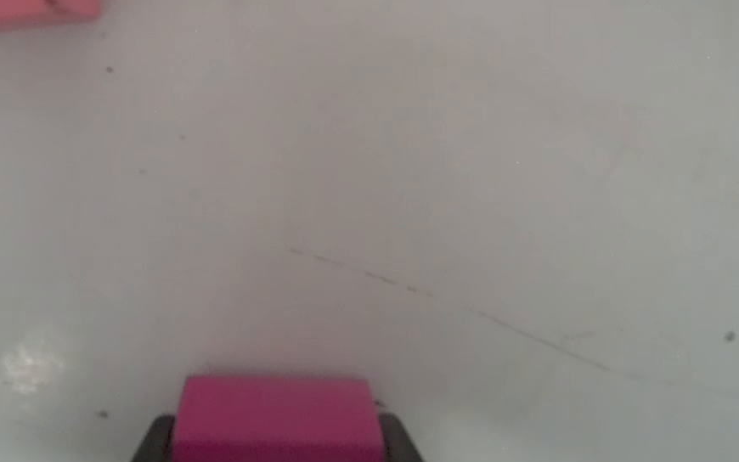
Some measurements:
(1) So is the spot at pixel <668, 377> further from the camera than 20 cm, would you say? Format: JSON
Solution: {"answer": false}
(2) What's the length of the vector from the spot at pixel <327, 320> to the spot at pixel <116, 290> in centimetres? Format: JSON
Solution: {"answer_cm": 3.6}
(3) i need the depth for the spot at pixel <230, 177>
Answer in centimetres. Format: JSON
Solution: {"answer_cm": 9.0}
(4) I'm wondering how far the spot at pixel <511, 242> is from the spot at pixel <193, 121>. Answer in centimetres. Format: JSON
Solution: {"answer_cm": 5.4}
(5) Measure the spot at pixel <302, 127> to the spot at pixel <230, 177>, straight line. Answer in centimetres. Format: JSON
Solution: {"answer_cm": 1.4}
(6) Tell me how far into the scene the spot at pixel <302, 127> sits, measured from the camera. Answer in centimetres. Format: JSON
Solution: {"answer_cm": 8.9}
